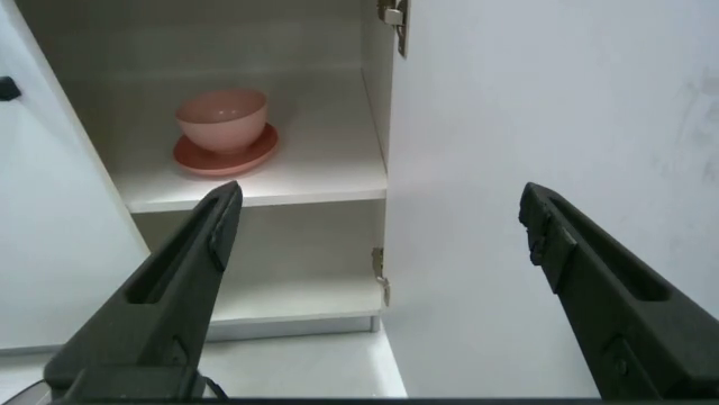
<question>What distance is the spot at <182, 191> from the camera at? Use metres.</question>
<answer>0.521 m</answer>
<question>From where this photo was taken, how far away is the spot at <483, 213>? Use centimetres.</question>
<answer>25.8 cm</answer>
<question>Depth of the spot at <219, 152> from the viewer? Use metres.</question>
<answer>0.556 m</answer>
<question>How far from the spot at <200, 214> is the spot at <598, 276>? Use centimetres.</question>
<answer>10.1 cm</answer>
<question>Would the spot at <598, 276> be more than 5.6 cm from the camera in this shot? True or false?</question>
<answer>True</answer>
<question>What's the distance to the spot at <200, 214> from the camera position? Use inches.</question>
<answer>4.1 in</answer>
